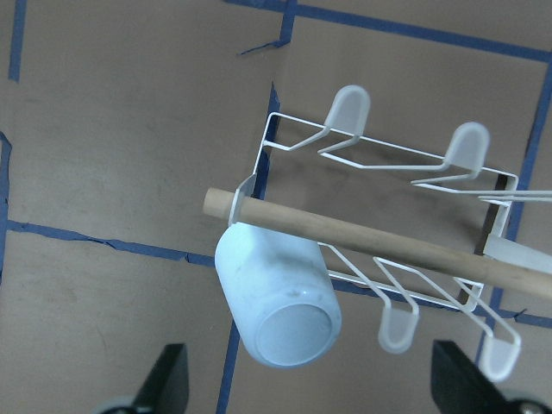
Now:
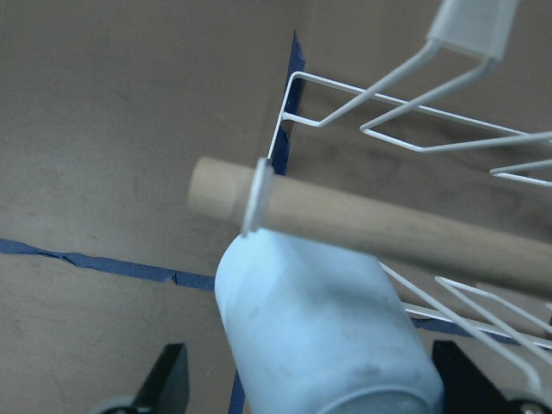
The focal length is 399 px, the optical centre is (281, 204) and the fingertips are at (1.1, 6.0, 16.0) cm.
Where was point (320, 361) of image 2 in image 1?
[270, 290]
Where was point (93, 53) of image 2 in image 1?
[128, 96]
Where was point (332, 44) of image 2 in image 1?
[299, 91]
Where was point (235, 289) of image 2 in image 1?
[227, 257]
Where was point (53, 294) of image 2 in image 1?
[99, 269]
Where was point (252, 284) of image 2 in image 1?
[237, 254]
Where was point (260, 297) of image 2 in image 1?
[241, 261]
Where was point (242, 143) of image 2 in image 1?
[236, 161]
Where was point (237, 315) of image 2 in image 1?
[228, 271]
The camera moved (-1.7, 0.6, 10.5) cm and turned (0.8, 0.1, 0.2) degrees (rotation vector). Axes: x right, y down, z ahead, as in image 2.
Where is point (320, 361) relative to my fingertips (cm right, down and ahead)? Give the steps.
In image 1: (270, 290)
Lens distortion: small
Corrected for the turn = (270, 290) rotated by (-0.8, -0.1, -0.2) degrees = (270, 296)
Shift in y = 296 - 361 = -65 px
Pixels from centre = 296 - 204 = 92 px
Depth = (focal length · move down - pixels from centre · move ahead) / shift = (399 · 0.6 - 92 · 10.5) / (-65) = (239.4 - 966) / (-65) = -726.6 / (-65) = 11.2 cm
Right of the camera = (x - centre x) · depth / focal length = (320 - 281) · 11.2 / 399 = 1.1 cm
Down from the camera = (y - centre y) · depth / focal length = (361 - 204) · 11.2 / 399 = 4.4 cm
From the fingertips = (right, down, depth) - fingertips = (1.1, 4.4, 11.2) - (1.1, 6.0, 16.0) = (0.0, -1.6, -4.8) cm
Is that point where the fingertips would close? no
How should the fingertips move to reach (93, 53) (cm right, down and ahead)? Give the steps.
In image 1: (128, 96)
Lens distortion: small
Corrected for the turn = (128, 96) rotated by (-0.8, -0.1, -0.2) degrees = (127, 102)
Shift in y = 102 - 53 = 49 px
Pixels from centre = 102 - 204 = -102 px
Depth = (focal length · move down - pixels from centre · move ahead) / shift = (399 · 0.6 - (-102) · 10.5) / 49 = (239.4 - (-1071)) / 49 = 1310.4 / 49 = 26.7 cm
Right of the camera = (x - centre x) · depth / focal length = (93 - 281) · 26.7 / 399 = -12.6 cm
Down from the camera = (y - centre y) · depth / focal length = (53 - 204) · 26.7 / 399 = -10.1 cm
From the fingertips = (right, down, depth) - fingertips = (-12.6, -10.1, 26.7) - (1.1, 6.0, 16.0) = (-13.7, -16.1, 10.7) cm
Is that point where the fingertips would close? no
